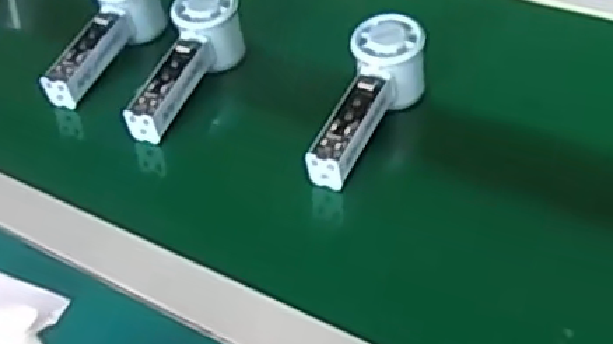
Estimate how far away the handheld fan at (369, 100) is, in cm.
66.6
